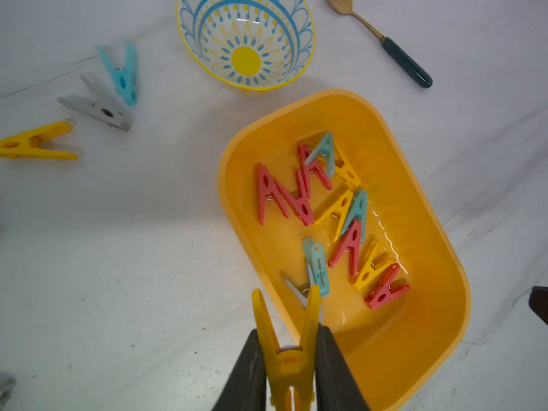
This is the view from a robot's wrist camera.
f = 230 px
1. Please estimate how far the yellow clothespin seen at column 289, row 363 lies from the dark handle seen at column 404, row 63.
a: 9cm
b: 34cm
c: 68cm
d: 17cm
b: 34cm
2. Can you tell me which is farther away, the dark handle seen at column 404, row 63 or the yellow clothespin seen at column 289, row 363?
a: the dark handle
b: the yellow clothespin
a: the dark handle
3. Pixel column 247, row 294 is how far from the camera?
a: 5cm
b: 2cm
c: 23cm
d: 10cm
c: 23cm
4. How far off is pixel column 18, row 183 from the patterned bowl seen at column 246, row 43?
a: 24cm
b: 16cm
a: 24cm
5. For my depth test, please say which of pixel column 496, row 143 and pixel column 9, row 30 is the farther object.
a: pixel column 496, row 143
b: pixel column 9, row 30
a: pixel column 496, row 143
